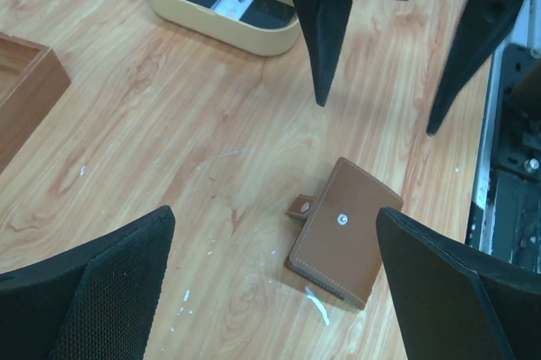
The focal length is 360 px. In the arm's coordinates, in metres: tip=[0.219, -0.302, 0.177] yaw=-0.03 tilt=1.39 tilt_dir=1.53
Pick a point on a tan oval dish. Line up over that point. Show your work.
Tan oval dish: pixel (265, 42)
Spot straight below the gripper: (263, 288)
Offset right in the picture ~ -0.009 m
Offset up in the picture ~ 0.253 m
Picture right, in the arm's axes = (cos(yaw), sin(yaw)) = (cos(-0.03), sin(-0.03)) = (1.000, -0.030)
Picture up, in the arm's axes = (-sin(yaw), cos(yaw)) = (0.030, 1.000)
Move = offset right * picture right + offset up * picture up = -0.009 * (1.000, -0.030) + 0.253 * (0.030, 1.000) = (-0.001, 0.253) m
New position = tip + move = (0.219, -0.302) + (-0.001, 0.253) = (0.218, -0.049) m
Length of the move = sqrt((-0.001)**2 + 0.253**2) = 0.253 m
Lined up before the move (within 0.02 m)? 0.253 >= 0.02, so no
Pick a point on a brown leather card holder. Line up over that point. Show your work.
Brown leather card holder: pixel (334, 257)
Spot straight below the gripper: (263, 288)
Offset right in the picture ~ 0.053 m
Offset up in the picture ~ 0.020 m
Picture right, in the arm's axes = (cos(yaw), sin(yaw)) = (cos(-0.03), sin(-0.03)) = (1.000, -0.030)
Picture up, in the arm's axes = (-sin(yaw), cos(yaw)) = (0.030, 1.000)
Move = offset right * picture right + offset up * picture up = 0.053 * (1.000, -0.030) + 0.020 * (0.030, 1.000) = (0.054, 0.018) m
New position = tip + move = (0.219, -0.302) + (0.054, 0.018) = (0.273, -0.284) m
Length of the move = sqrt(0.054**2 + 0.018**2) = 0.057 m
Lined up before the move (within 0.02 m)? 0.057 >= 0.02, so no
